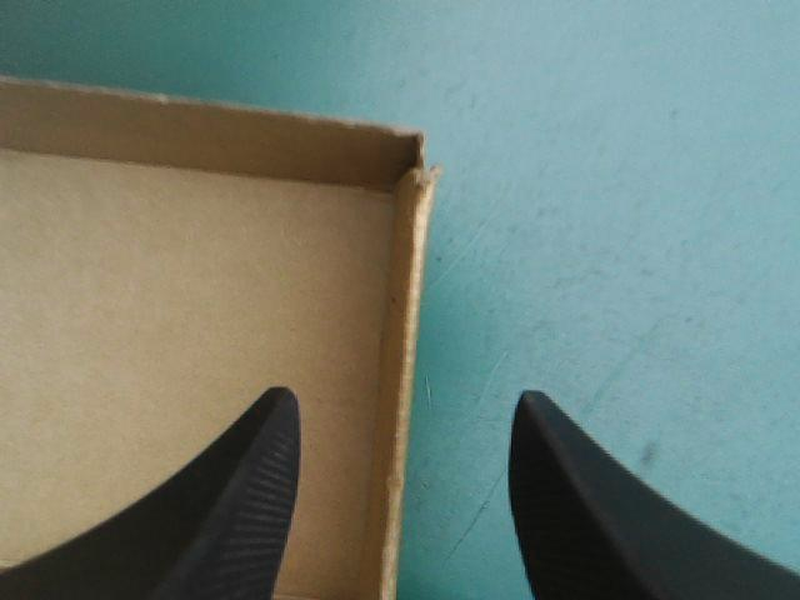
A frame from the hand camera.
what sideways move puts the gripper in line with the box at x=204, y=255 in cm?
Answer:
left 8.2 centimeters
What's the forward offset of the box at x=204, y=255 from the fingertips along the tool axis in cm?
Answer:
13.8 centimeters
